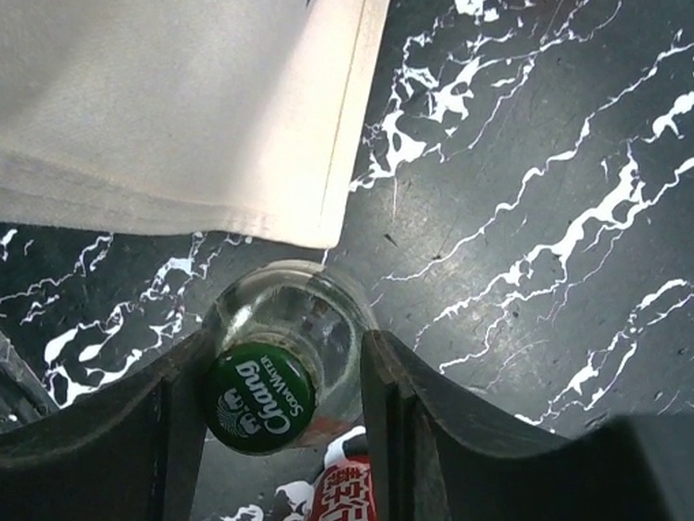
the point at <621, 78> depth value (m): 0.288
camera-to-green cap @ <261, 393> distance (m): 0.128
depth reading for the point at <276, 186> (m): 0.288
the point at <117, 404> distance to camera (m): 0.087
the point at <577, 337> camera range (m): 0.288
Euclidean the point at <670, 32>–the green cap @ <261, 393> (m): 0.288
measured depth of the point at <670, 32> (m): 0.288
